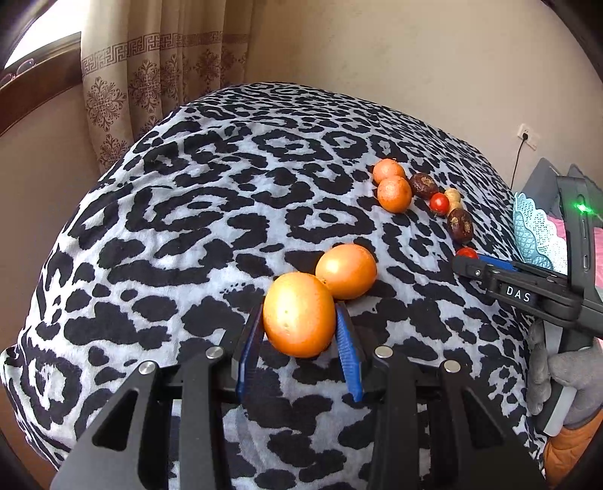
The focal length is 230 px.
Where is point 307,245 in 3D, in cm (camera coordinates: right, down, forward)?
(0.7, -0.3, 18.2)

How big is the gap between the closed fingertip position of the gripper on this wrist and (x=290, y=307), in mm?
28

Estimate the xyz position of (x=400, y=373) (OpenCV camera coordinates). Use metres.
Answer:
(0.032, 0.039, 0.061)

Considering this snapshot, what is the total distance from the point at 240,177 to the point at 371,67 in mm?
999

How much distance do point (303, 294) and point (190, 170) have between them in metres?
0.187

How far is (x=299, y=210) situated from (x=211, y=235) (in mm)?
81

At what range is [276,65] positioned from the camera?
2.810 feet

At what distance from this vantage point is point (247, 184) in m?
0.220

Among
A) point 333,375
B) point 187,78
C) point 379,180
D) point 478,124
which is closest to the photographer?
point 333,375

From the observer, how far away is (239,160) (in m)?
0.241

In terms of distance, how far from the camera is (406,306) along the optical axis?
0.161 metres

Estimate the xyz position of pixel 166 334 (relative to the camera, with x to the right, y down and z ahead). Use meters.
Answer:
(-0.081, 0.052, 0.119)

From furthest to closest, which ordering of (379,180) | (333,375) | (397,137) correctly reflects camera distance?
1. (397,137)
2. (379,180)
3. (333,375)

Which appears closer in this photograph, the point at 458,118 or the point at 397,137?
the point at 397,137

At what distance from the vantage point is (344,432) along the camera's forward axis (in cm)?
10.2

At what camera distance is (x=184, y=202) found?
186 mm

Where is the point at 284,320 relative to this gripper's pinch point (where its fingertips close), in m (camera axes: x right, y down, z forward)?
(-0.006, -0.002, -0.028)

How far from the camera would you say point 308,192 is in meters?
0.226

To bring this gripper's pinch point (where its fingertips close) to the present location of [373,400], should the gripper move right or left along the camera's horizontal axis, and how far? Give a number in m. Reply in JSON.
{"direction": "right", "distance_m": 0.025}

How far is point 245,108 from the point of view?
0.326m

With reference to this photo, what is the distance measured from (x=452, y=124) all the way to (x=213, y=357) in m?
1.272

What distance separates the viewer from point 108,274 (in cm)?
12.5

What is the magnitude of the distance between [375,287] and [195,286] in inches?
5.13

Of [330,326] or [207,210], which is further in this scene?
[207,210]

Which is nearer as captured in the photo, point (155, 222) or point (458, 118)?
point (155, 222)

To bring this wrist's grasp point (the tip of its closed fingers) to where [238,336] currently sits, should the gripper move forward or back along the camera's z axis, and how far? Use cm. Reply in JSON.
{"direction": "back", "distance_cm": 4.5}

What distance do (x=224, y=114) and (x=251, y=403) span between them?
36.1 centimetres
